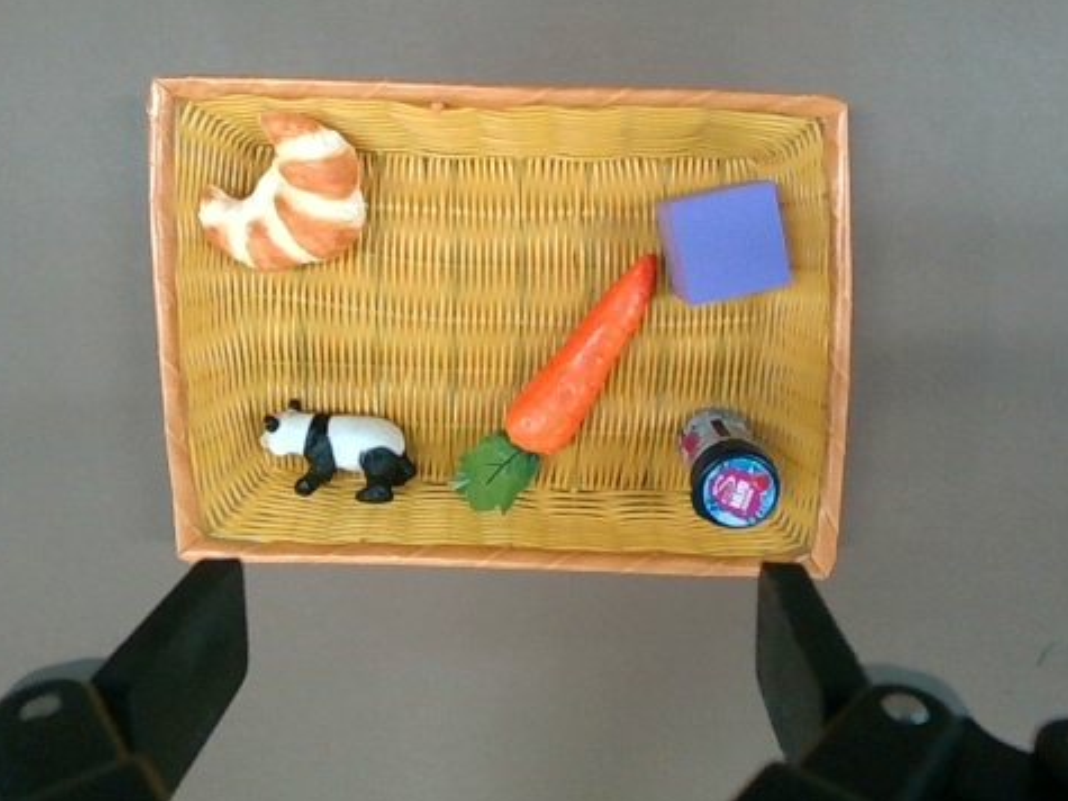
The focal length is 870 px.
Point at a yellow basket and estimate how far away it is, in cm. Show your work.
Position in the image: (511, 196)
Edges: (159, 317), (849, 336)
Size in the image = √((849 - 159)² + (336 - 317)²) = 690 px
Real size ≈ 39.6 cm
Depth = focal length × real size / size in the image = 870 × 39.6 / 690 = 49.9 cm
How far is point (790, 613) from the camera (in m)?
0.129
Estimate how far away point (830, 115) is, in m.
0.487
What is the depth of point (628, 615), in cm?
58.8
